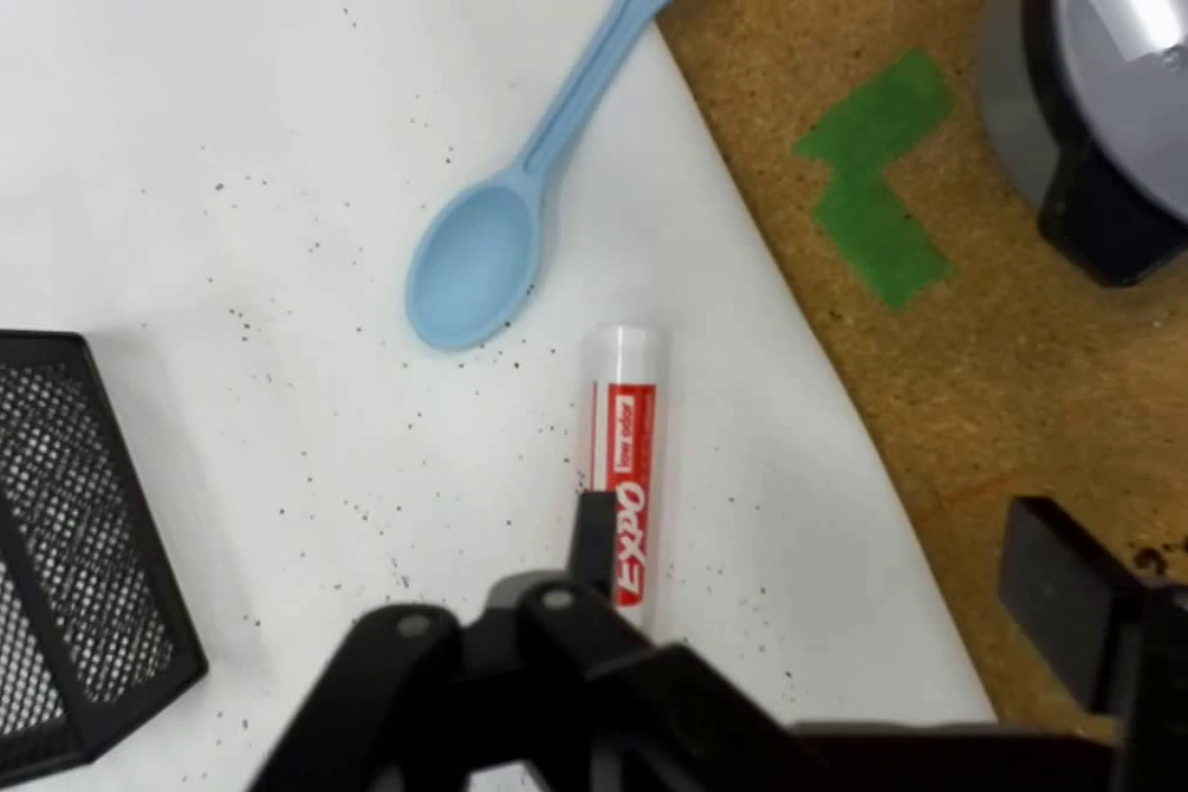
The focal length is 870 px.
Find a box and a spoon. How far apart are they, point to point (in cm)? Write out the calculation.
Box: at (69, 510), depth ~ 22.9 cm
Spoon: at (500, 219), depth ~ 24.8 cm
Offset in the image plane ~ 13.7 cm
Depth offset = 24.8 - 22.9 = 1.9 cm
Total distance = sqrt(offset in the image plane**2 + depth offset**2) = sqrt(13.7**2 + 1.9**2) = 13.8 cm
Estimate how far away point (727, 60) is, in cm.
24.8
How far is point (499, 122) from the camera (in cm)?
24.7
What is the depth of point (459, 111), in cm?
24.7
